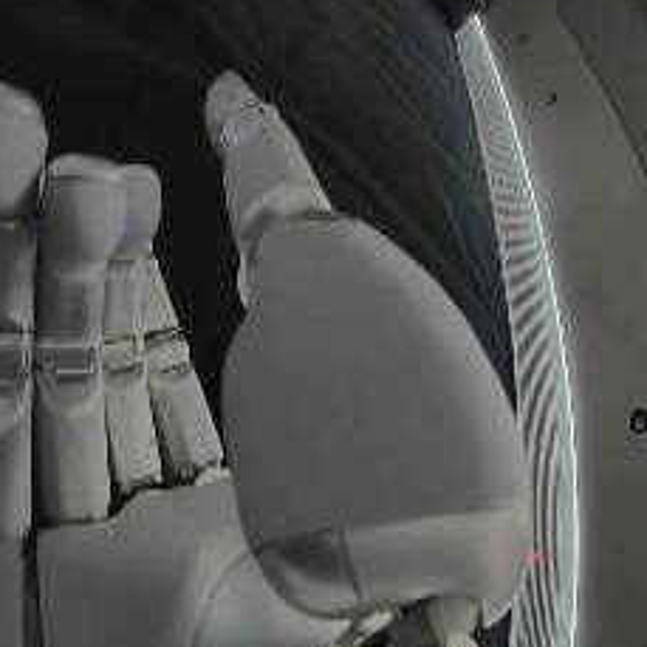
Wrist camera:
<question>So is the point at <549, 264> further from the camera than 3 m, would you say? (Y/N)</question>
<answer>N.</answer>
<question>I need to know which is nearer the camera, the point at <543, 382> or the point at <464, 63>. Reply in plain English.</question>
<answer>Going with the point at <543, 382>.</answer>
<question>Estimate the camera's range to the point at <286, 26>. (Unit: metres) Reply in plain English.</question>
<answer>About 1.08 m.</answer>
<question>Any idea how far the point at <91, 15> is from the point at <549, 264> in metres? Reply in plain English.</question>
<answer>The distance is about 1.89 m.</answer>
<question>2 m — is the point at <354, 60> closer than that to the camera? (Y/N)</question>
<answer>Y.</answer>
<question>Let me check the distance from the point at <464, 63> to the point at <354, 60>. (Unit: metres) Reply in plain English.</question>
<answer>About 1.53 m apart.</answer>
